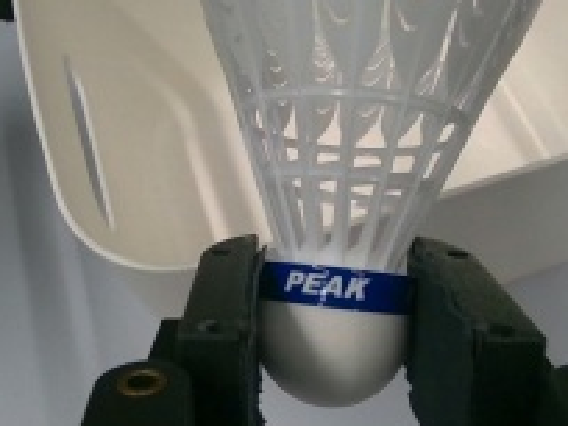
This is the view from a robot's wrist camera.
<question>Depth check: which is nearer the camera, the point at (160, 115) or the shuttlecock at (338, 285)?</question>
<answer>the shuttlecock at (338, 285)</answer>
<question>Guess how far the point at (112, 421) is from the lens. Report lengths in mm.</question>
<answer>60 millimeters</answer>
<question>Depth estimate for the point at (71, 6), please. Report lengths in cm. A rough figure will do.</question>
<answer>26 centimeters</answer>
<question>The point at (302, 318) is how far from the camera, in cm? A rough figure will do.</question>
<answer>8 centimeters</answer>
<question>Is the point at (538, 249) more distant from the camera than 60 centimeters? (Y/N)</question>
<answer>N</answer>
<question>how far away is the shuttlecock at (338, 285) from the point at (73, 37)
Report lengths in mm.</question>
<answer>218 millimeters</answer>
